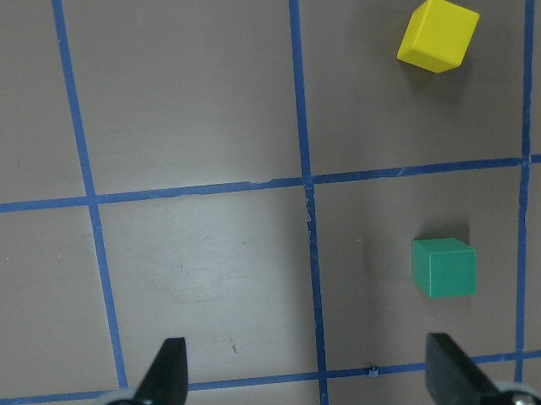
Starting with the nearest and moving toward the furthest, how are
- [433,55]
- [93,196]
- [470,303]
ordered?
1. [433,55]
2. [93,196]
3. [470,303]

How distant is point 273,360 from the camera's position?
47.2 centimetres

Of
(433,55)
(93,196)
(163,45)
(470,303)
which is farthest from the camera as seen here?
(470,303)

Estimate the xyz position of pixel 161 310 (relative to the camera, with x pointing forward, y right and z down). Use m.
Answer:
(0.459, -0.133, 0.127)

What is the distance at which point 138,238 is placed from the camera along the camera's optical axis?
0.443 meters

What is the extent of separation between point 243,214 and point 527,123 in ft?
1.078

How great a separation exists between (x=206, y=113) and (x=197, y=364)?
29.7 cm

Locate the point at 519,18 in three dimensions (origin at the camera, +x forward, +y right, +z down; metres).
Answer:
(0.409, 0.258, -0.193)

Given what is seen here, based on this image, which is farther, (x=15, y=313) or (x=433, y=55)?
(x=15, y=313)

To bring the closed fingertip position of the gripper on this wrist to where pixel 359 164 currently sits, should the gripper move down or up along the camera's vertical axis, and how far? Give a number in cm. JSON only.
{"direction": "up", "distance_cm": 9.9}

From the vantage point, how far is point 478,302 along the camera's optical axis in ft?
1.521

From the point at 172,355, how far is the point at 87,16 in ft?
1.302

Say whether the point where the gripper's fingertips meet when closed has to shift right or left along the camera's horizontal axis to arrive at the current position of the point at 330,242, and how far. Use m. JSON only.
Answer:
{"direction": "right", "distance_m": 0.053}

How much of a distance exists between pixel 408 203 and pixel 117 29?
0.365 metres

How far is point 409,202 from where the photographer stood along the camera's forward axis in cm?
44.1

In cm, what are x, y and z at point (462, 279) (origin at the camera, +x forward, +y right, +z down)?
(40.4, 19.5, 8.1)

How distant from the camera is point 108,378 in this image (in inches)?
18.62

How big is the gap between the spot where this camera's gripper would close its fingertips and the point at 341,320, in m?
0.322

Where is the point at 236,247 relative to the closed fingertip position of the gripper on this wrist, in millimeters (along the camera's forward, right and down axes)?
(286, -55, -6)

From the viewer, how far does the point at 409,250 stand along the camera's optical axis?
1.479 ft

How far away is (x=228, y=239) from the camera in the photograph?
0.445 metres

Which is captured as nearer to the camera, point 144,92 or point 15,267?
point 144,92

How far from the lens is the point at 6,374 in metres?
0.470

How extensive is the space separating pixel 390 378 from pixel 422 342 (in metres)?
0.059

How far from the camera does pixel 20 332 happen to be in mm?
461

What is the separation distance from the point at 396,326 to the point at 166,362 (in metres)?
0.398

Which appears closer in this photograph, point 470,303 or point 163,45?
point 163,45
